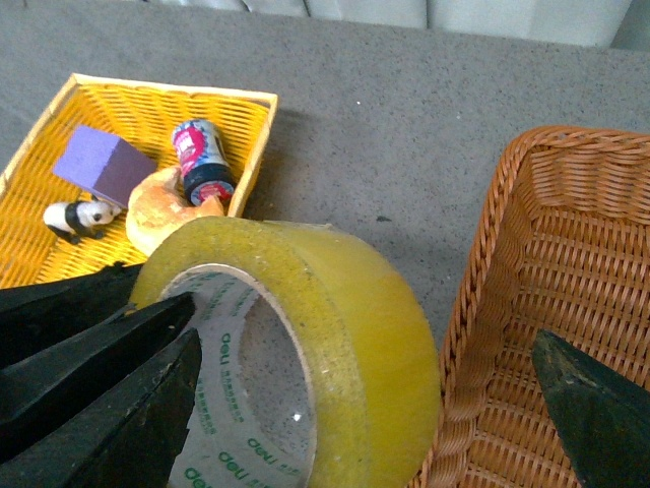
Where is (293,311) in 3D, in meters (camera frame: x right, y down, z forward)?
(-0.009, 0.017, 0.109)

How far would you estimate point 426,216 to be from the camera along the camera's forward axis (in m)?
0.355

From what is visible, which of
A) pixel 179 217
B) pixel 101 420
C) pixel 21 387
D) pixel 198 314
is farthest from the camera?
pixel 179 217

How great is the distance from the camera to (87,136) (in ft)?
1.319

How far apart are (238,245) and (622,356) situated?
278 millimetres

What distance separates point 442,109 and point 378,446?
35.3 cm

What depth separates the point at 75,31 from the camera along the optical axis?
61.4 centimetres

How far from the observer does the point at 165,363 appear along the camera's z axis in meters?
0.082

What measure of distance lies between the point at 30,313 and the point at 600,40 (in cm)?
46.7

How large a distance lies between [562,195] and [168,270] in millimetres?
287

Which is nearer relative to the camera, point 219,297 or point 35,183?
point 219,297

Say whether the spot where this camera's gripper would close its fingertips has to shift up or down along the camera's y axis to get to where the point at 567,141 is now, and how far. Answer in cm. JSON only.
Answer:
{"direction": "up", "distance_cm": 9.4}

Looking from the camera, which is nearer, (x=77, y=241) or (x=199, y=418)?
(x=199, y=418)

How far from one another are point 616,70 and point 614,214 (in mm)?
143

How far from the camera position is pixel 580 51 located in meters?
0.361

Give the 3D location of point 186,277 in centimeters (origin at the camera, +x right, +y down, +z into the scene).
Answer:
(-4.7, 1.0, 13.7)

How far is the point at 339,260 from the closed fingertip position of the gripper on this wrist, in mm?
27

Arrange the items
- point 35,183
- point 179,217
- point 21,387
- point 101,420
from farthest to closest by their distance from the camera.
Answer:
point 35,183 > point 179,217 > point 21,387 > point 101,420

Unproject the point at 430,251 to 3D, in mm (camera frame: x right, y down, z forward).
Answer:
(88, 2, 343)

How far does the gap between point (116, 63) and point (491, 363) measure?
596mm

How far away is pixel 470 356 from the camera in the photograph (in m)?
0.259

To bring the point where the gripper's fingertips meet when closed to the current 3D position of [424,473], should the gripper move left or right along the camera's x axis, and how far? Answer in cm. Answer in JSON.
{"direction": "right", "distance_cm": 4.9}

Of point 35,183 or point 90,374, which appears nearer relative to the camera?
point 90,374

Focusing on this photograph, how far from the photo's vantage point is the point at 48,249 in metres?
0.450

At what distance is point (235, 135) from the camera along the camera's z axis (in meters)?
0.415

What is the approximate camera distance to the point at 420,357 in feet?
0.393

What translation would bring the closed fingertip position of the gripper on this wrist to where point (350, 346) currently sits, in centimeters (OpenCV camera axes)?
(-0.2, 0.2, 0.0)
